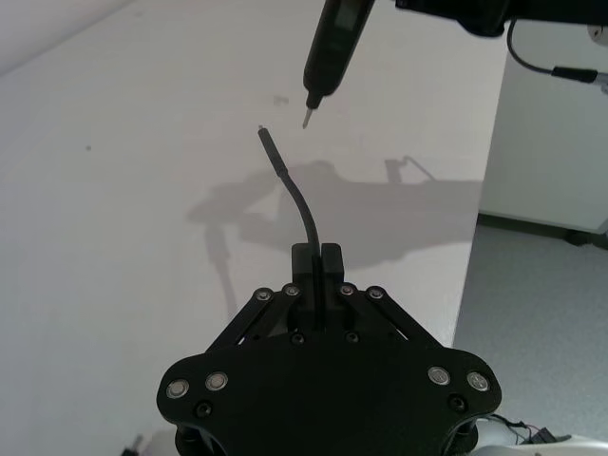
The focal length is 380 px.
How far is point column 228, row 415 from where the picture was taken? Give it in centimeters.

I'd estimate 9.3 cm.

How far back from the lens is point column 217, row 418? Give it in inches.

Somewhere near 3.6 in.

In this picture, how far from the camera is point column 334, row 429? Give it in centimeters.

It's roughly 9.0 cm from the lens.

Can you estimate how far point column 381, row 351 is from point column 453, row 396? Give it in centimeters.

2.2 cm or so.

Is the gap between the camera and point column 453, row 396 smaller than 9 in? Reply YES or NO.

YES

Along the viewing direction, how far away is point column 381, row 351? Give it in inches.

4.4 in from the camera.

